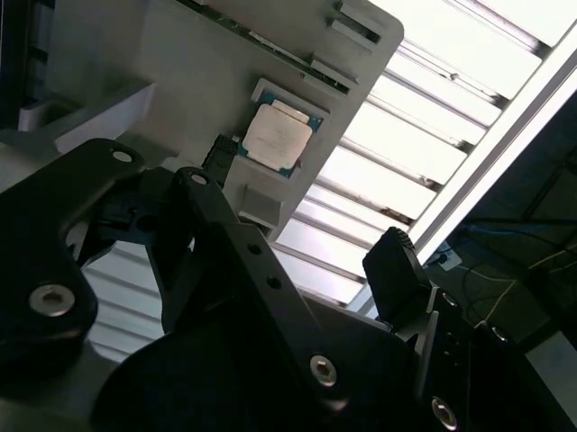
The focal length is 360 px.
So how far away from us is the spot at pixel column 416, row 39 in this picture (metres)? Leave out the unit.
0.245
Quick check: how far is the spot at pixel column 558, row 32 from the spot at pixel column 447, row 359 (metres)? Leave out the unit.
0.265
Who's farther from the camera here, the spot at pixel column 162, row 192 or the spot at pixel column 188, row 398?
spot at pixel column 162, row 192
